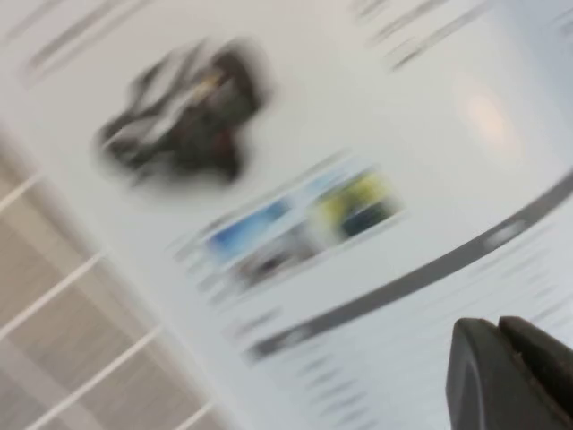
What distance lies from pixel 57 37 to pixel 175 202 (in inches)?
3.57

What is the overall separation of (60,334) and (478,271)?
0.20 metres

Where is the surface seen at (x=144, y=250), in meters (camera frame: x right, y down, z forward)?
(-0.066, 0.013, 0.258)

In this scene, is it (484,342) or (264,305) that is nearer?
(484,342)

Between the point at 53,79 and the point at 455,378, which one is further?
the point at 53,79

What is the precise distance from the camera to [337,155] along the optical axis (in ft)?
0.84

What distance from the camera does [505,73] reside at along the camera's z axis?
0.834 feet

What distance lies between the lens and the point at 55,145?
251 millimetres

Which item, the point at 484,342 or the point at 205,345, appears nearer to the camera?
the point at 484,342

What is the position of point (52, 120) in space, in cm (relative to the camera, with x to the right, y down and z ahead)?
(-10.6, -4.7, 25.0)

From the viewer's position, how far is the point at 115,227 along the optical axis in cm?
25.7

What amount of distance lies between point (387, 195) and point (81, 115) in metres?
0.15

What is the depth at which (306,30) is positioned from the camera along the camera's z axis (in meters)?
0.25

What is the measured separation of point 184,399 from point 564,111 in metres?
0.23

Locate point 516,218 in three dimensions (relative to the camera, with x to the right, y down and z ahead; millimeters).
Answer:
(112, -2, 261)

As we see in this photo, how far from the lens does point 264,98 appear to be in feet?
0.83

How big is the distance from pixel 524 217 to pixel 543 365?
18.7 centimetres

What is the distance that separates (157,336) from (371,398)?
11.0 cm

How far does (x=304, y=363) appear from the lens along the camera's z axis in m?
0.27

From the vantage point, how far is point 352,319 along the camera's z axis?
0.869 ft

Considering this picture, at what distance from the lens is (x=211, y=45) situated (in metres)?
0.25
